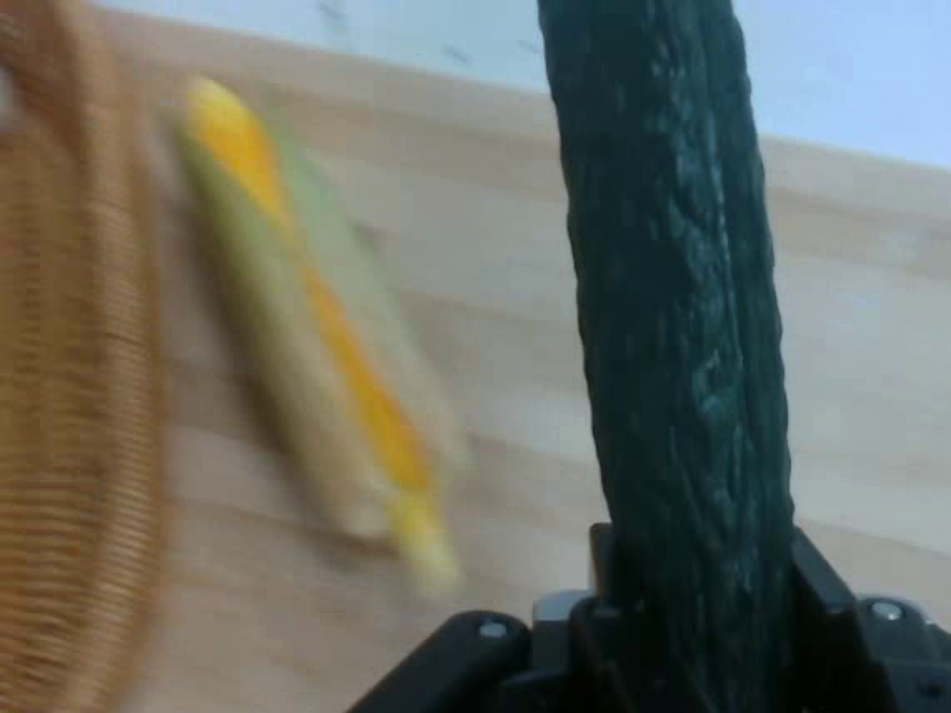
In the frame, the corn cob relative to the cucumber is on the left.
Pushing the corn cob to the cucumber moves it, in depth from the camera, closer
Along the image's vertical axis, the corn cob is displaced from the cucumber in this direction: down.
